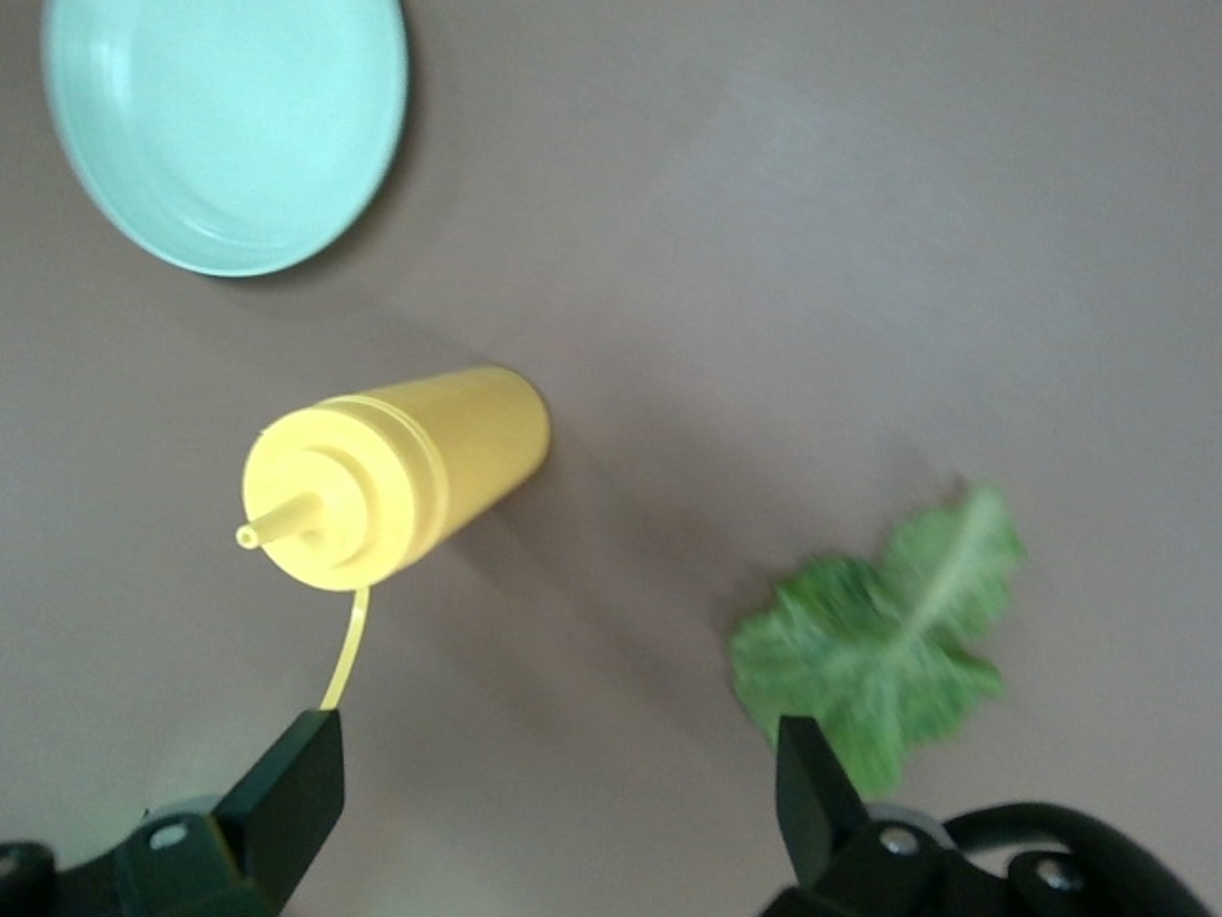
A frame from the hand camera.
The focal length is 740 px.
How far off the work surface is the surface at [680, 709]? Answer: About 0.000 m.
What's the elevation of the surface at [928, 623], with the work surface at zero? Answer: About 0.019 m.
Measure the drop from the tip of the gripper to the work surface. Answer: About 0.226 m.
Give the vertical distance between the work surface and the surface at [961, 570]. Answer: About 0.025 m.
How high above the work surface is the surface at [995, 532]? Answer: About 0.025 m.
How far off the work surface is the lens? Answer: About 0.370 m.
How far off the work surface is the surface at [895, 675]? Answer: About 0.015 m.
